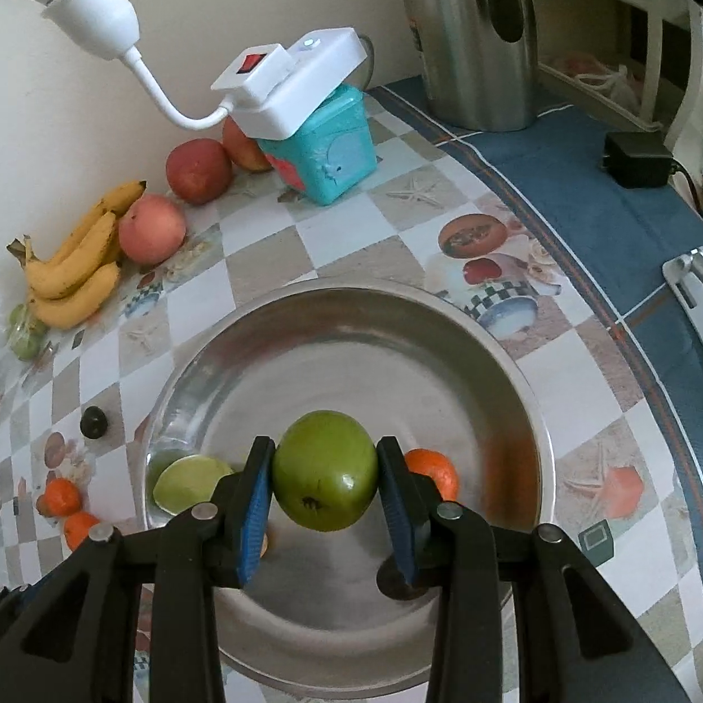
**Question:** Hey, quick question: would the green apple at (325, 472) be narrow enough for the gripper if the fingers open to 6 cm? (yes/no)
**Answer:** yes

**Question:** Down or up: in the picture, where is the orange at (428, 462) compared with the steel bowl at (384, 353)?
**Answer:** down

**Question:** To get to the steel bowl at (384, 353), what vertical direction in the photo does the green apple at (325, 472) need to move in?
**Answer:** up

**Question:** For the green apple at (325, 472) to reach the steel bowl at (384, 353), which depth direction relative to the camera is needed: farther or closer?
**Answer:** farther

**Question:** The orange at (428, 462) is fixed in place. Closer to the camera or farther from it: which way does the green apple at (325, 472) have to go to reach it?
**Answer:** farther

